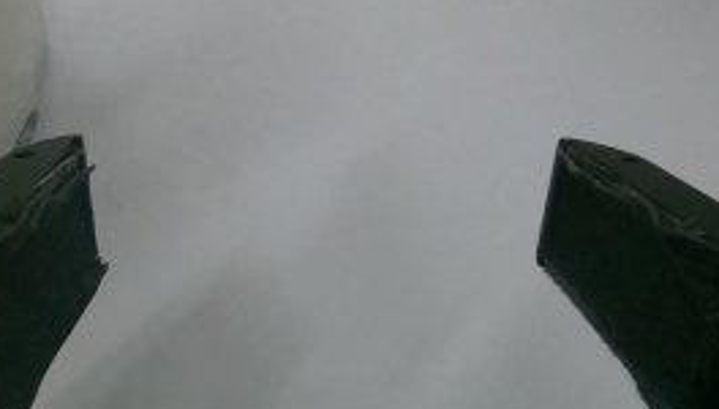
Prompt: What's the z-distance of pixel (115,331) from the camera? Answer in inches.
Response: 5

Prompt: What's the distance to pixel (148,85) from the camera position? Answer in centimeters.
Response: 16

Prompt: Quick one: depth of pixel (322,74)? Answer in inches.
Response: 7

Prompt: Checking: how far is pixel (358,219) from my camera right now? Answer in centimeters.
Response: 16

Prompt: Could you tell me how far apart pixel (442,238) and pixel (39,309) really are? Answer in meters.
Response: 0.10

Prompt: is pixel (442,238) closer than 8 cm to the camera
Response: No

